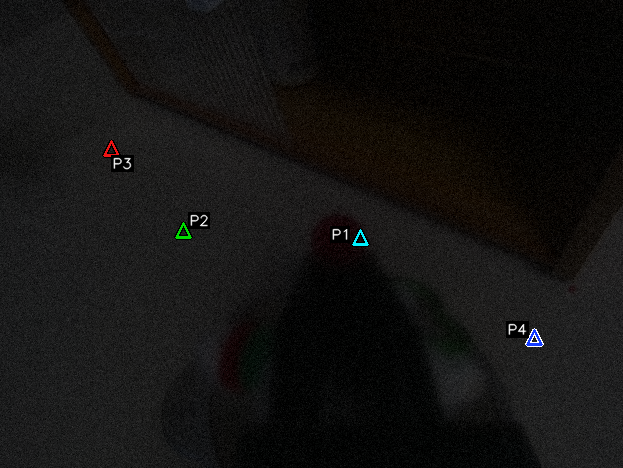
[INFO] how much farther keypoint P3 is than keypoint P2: 78 millimetres.
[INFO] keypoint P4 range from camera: 190 millimetres.
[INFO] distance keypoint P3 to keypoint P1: 371 millimetres.
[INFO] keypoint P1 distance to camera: 95 millimetres.
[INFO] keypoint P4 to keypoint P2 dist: 249 millimetres.
